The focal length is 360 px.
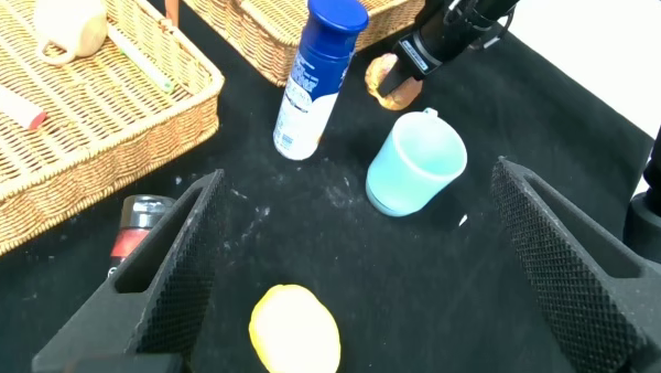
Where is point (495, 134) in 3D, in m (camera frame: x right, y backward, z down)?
(0.248, -0.533, -0.079)

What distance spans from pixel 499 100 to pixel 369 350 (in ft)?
1.504

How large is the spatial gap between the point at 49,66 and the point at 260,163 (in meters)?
0.236

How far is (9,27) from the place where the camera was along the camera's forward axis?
373 millimetres

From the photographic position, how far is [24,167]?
303mm

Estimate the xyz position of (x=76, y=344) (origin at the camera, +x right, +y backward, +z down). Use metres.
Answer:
(-0.049, -0.067, 0.030)

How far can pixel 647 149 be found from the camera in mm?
634

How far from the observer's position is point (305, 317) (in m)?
0.264

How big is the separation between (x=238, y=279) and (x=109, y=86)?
24.8 cm

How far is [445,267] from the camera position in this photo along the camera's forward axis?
0.383 m

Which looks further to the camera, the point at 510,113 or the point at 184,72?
the point at 510,113

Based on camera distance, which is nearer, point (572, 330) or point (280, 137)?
point (572, 330)

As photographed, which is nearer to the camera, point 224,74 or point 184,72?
point 184,72

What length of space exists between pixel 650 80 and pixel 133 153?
0.840 m

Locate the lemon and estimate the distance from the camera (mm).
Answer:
(296,333), 256 mm

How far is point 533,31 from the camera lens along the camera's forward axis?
70.8cm

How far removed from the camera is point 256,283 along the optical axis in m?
0.317

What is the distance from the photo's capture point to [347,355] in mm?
306
